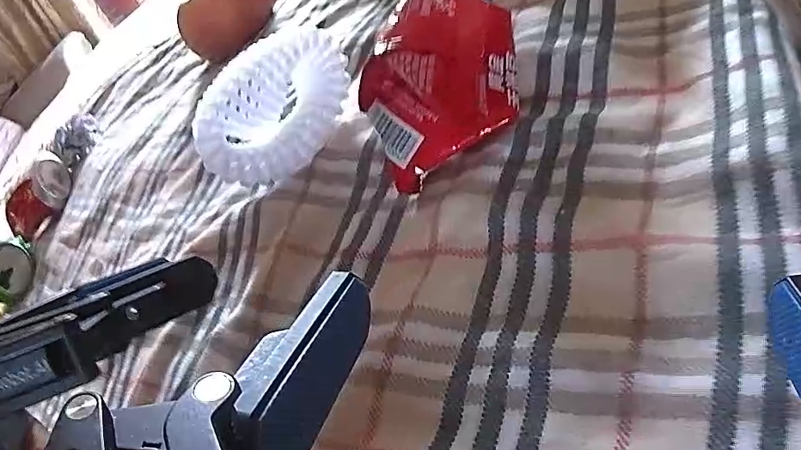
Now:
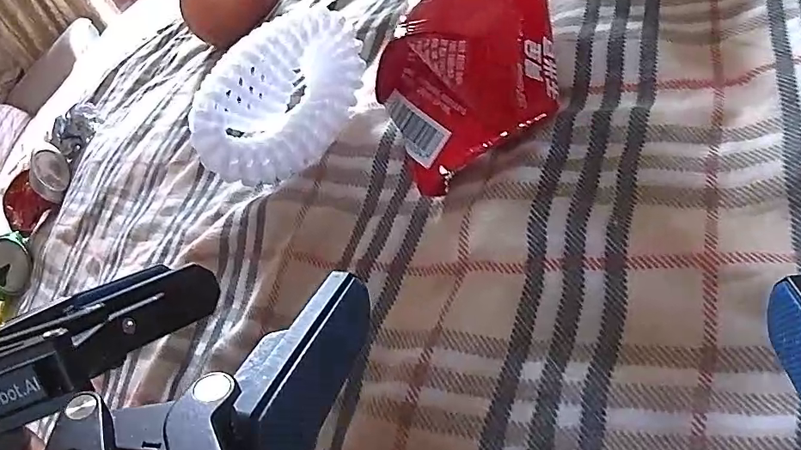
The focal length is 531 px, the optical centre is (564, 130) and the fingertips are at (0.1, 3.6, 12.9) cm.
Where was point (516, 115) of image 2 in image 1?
[481, 121]
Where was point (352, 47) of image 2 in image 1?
[339, 62]
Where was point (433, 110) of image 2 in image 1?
[409, 117]
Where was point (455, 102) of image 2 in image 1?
[427, 110]
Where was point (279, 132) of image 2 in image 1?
[274, 139]
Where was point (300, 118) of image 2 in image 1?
[292, 127]
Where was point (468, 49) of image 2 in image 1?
[438, 63]
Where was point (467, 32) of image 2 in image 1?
[437, 48]
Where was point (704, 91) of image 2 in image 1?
[648, 98]
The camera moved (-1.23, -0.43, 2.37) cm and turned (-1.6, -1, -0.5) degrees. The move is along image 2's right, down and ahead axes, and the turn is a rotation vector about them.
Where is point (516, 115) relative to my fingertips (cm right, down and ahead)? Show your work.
Match in image 1: (481, 121)
Lens distortion: too large to triangulate
Depth ≈ 17.6 cm
Right of the camera = (x - centre x) × depth / focal length = (516 - 564) × 17.6 / 531 = -1.6 cm
Down from the camera = (y - centre y) × depth / focal length = (115 - 130) × 17.6 / 531 = -0.5 cm
Offset = (right, down, depth) - fingertips = (-1.6, -0.5, 17.6) - (0.1, 3.6, 12.9) = (-1.7, -4.1, 4.7) cm
Between the fingers? no
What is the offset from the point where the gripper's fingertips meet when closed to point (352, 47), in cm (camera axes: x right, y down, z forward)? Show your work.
Match in image 1: (339, 62)
Lens distortion: too large to triangulate
Depth ≈ 20.6 cm
Right of the camera ≈ -8.8 cm
Down from the camera ≈ -3.5 cm
Offset = (right, down, depth) - fingertips = (-8.8, -3.5, 20.6) - (0.1, 3.6, 12.9) = (-8.9, -7.1, 7.7) cm
Between the fingers? no
